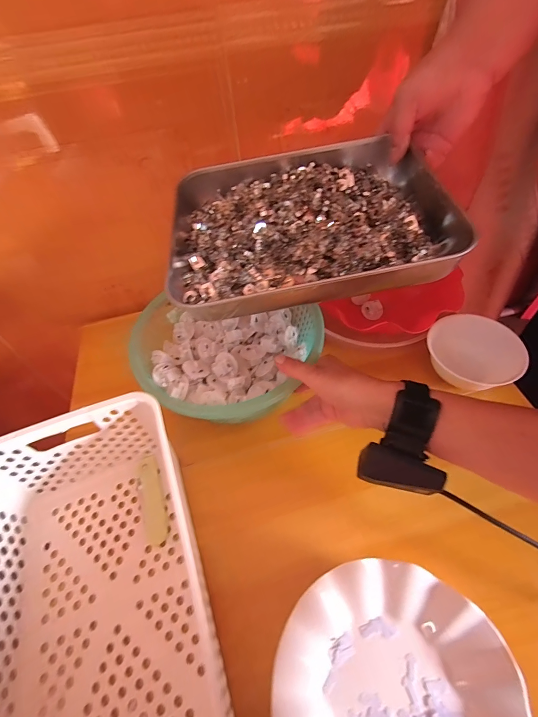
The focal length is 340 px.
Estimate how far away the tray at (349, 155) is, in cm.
32.9
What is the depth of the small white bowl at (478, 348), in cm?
44.8
